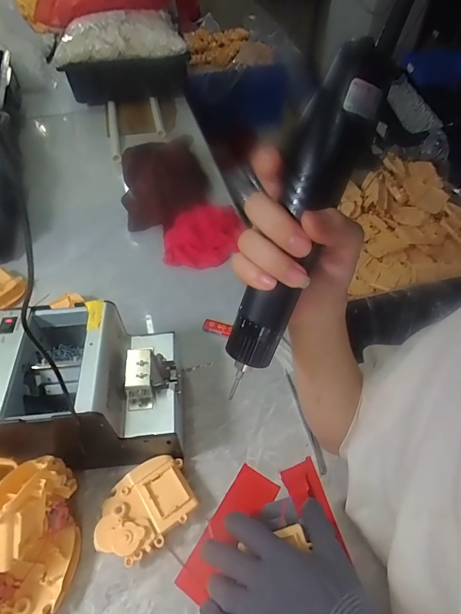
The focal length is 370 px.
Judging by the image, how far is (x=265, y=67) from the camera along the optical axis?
1418mm

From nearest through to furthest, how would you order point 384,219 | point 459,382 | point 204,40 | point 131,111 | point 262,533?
point 459,382
point 262,533
point 384,219
point 131,111
point 204,40

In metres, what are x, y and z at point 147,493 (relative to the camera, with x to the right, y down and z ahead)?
(-0.085, 0.189, 0.381)

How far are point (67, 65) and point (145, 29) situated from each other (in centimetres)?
20.2

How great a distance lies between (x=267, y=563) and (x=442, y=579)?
0.460ft

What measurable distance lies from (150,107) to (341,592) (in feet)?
3.38

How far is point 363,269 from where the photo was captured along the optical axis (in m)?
0.78

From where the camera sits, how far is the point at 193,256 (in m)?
0.62

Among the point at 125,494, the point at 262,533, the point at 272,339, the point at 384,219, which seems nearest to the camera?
the point at 272,339

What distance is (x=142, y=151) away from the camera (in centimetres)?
70.7

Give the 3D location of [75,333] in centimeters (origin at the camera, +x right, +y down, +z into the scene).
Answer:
(-17.3, 3.0, 41.8)

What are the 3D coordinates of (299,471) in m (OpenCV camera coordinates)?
(0.078, 0.186, 0.421)

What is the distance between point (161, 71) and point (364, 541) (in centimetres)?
106.2

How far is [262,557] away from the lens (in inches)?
12.05

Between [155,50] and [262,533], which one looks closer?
[262,533]

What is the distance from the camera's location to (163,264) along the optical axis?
628 millimetres

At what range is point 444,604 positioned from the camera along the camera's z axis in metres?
0.30

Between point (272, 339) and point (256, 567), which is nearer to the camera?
point (272, 339)

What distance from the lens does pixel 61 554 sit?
1.130 ft

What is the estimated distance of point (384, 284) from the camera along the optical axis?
0.75 meters

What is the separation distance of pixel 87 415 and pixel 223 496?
18.4 cm

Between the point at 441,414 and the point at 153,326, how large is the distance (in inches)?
16.04

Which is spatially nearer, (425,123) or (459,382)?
(459,382)
